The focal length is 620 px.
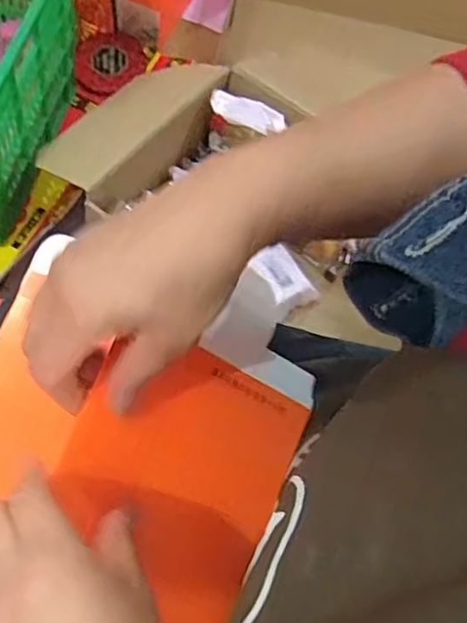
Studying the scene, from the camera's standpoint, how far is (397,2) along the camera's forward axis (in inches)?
46.20

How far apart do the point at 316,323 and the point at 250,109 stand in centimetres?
29.5

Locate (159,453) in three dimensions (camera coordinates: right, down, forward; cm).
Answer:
(-4.2, 7.9, 33.2)

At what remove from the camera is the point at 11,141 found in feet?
2.715

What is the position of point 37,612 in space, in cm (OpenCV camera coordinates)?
(-7.9, 12.1, 22.8)

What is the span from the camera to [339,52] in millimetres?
1222

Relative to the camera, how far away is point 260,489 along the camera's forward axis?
366 mm

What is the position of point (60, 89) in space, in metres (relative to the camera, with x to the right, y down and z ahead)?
(-0.278, -0.344, 0.978)

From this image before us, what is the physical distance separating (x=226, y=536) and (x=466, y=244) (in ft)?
0.687

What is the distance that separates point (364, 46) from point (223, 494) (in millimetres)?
1066

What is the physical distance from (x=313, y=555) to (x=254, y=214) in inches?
5.33

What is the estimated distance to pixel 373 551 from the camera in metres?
0.194

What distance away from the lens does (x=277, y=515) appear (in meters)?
0.251

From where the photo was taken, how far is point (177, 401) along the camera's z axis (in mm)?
338

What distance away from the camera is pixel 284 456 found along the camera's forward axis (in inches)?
14.83

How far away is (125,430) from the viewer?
12.43 inches

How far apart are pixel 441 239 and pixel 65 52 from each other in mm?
860
